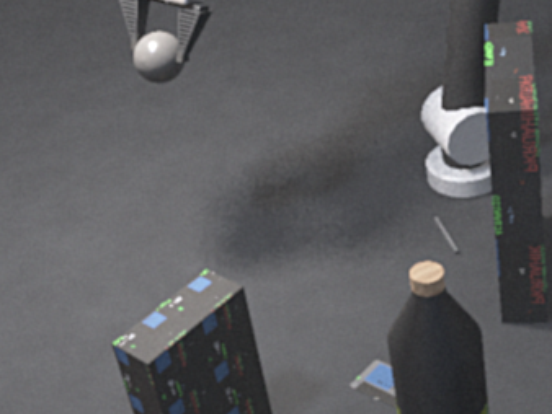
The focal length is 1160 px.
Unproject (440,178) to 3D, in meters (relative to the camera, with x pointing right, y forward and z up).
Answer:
(0.233, 1.682, 0.041)

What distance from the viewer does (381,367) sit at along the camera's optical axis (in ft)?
4.684

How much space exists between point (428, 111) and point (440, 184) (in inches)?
4.19

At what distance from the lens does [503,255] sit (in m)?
1.397

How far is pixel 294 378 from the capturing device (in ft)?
4.707

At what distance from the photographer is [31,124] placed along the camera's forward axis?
6.811 feet

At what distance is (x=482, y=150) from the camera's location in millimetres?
1651

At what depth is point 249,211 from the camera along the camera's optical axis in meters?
1.743

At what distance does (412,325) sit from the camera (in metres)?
1.083

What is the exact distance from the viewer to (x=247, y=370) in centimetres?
132.2

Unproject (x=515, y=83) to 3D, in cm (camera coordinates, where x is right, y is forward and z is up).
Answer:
(26.6, 132.5, 13.8)

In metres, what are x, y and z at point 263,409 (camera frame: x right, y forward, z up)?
(-0.015, 1.367, -0.237)

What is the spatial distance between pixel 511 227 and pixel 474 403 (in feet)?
1.027

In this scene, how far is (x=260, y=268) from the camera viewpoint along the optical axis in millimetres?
1625
